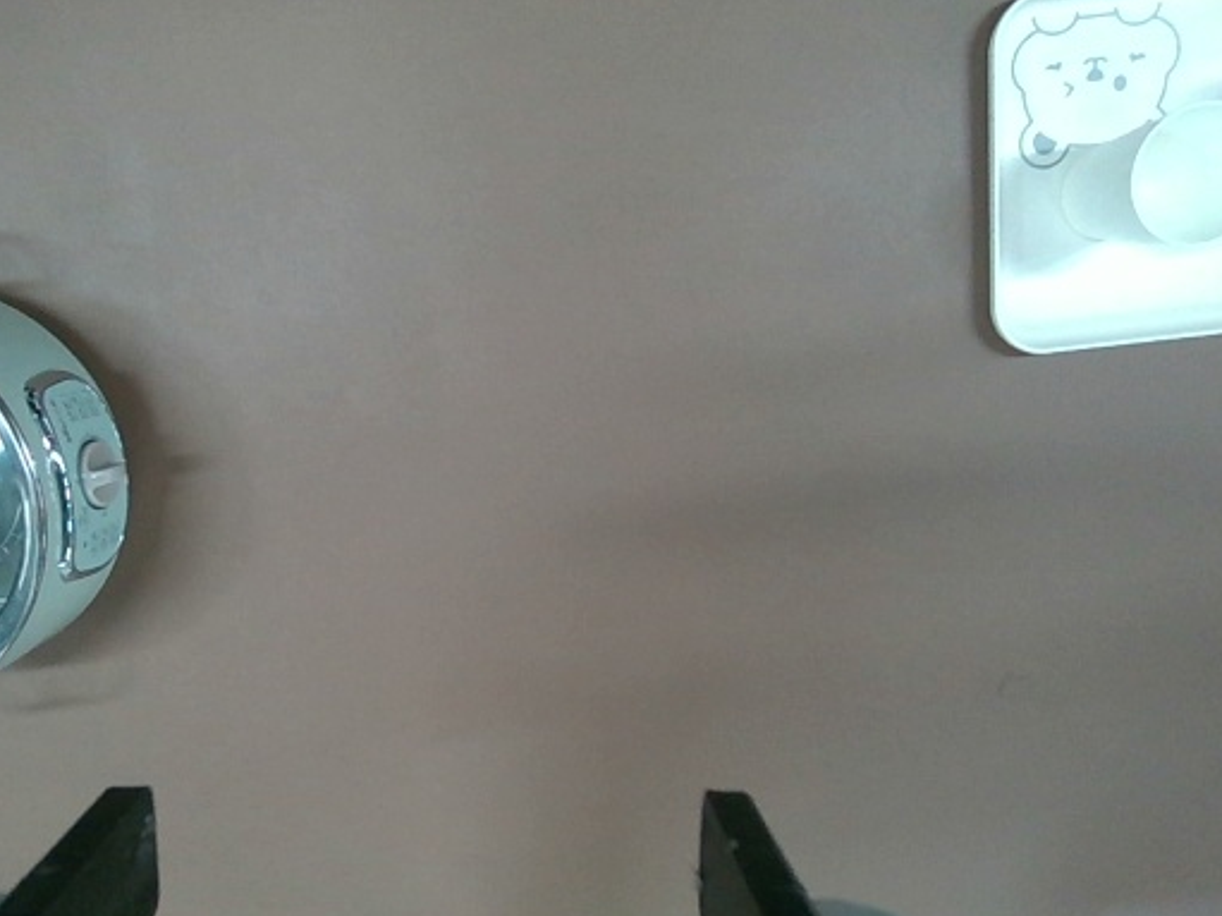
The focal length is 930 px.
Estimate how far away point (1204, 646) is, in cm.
64.9
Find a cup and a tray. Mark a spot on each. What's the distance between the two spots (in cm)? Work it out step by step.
Cup: at (1194, 175), depth ≈ 49.6 cm
Tray: at (1077, 302), depth ≈ 59.9 cm
Offset across the image ≈ 4.7 cm
Depth offset = 59.9 - 49.6 = 10.3 cm
Straight-line distance = √(offset across the image² + depth offset²) = √(4.7² + 10.3²) = 11.3 cm
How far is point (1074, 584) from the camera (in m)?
0.641
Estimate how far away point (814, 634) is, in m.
0.649
